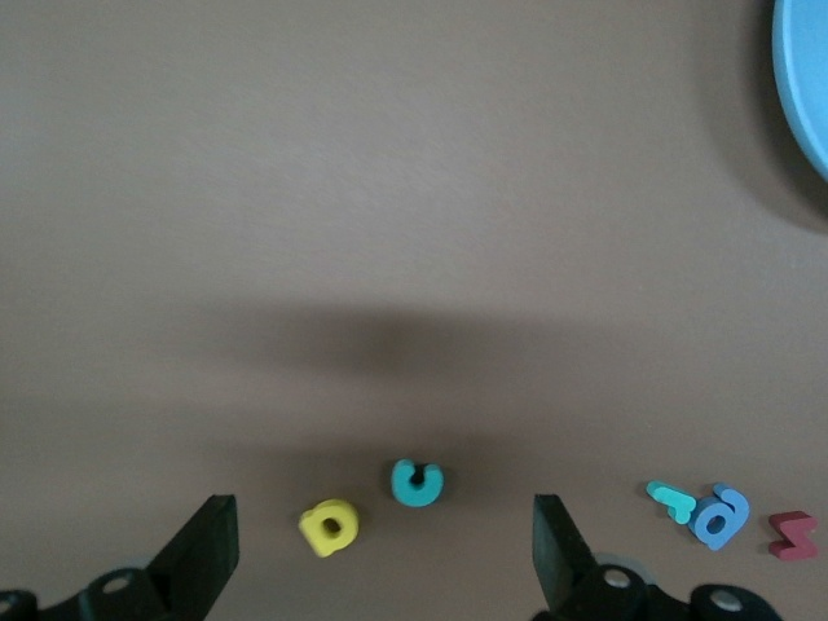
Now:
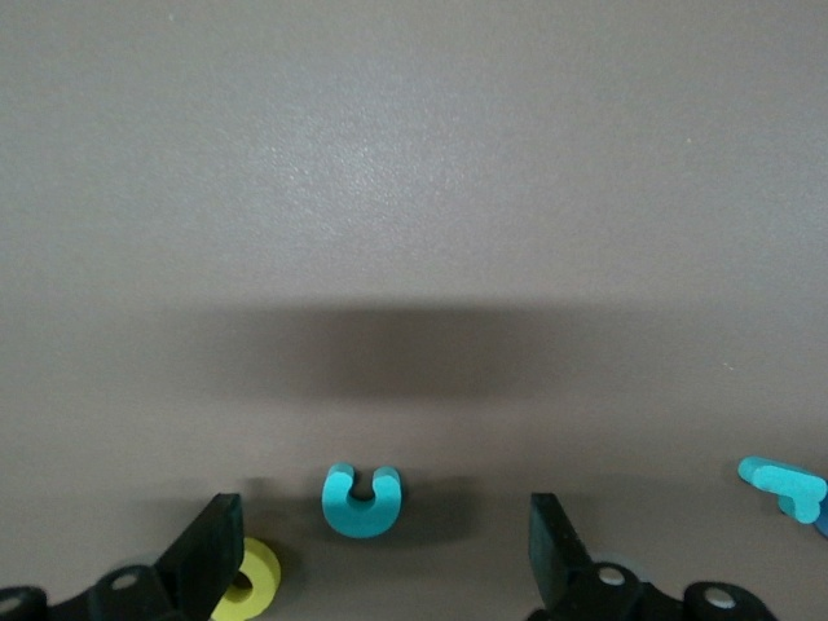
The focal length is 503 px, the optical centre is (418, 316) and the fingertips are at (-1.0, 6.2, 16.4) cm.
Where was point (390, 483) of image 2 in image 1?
[436, 475]
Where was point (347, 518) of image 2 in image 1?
[407, 493]
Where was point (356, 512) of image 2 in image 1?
[413, 491]
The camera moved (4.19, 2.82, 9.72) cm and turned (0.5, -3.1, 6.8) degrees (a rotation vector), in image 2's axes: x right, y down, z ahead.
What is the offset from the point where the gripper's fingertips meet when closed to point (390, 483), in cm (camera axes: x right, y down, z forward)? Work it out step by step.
Same point in image 1: (436, 475)
Lens distortion: small
With the camera's turn undone = (436, 475) rotated by (-0.5, 3.1, -6.8) degrees = (482, 476)
Parallax in x = 482 − 390 = 92 px
Pixels from centre = 482 − 418 = 64 px
Depth = (focal length × move right − pixels from centre × move ahead) ÷ parallax = (503 × 4.19 − 64 × 9.72) ÷ 92 = (2107.57 − 622.08) ÷ 92 = 1485.49 ÷ 92 = 16.1 cm
Right of the camera = (x − centre x) × depth ÷ focal length = (390 − 418) × 16.1 ÷ 503 = -0.9 cm
Down from the camera = (y − centre y) × depth ÷ focal length = (483 − 316) × 16.1 ÷ 503 = 5.3 cm
Offset = (right, down, depth) − fingertips = (-0.9, 5.3, 16.1) − (-1.0, 6.2, 16.4) = (0.1, -0.9, -0.3) cm
If I closed now, would that point be between the fingertips? yes
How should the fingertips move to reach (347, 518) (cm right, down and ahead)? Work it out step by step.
Same point in image 1: (407, 493)
Lens distortion: small
With the camera's turn undone = (407, 493) rotated by (-0.5, 3.1, -6.8) degrees = (456, 497)
Parallax in x = 456 − 347 = 109 px
Pixels from centre = 456 − 418 = 38 px
Depth = (focal length × move right − pixels from centre × move ahead) ÷ parallax = (503 × 4.19 − 38 × 9.72) ÷ 109 = (2107.57 − 369.36) ÷ 109 = 1738.21 ÷ 109 = 15.9 cm
Right of the camera = (x − centre x) × depth ÷ focal length = (347 − 418) × 15.9 ÷ 503 = -2.2 cm
Down from the camera = (y − centre y) × depth ÷ focal length = (518 − 316) × 15.9 ÷ 503 = 6.4 cm
Offset = (right, down, depth) − fingertips = (-2.2, 6.4, 15.9) − (-1.0, 6.2, 16.4) = (-1.2, 0.2, -0.5) cm
If I closed now, would that point be between the fingertips? yes
